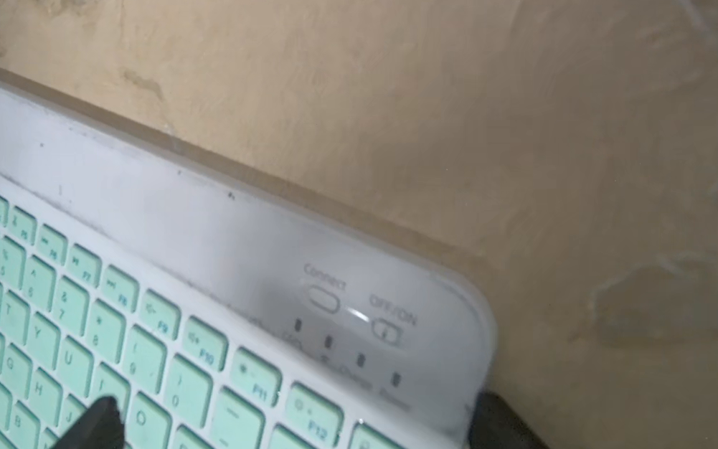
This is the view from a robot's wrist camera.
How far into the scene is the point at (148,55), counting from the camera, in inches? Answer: 5.1in
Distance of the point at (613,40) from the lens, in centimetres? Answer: 8.9cm
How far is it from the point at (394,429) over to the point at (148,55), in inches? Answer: 4.4in
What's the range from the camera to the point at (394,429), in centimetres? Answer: 11.2cm
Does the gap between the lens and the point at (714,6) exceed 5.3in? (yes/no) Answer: No
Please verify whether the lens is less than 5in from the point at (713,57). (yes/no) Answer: Yes
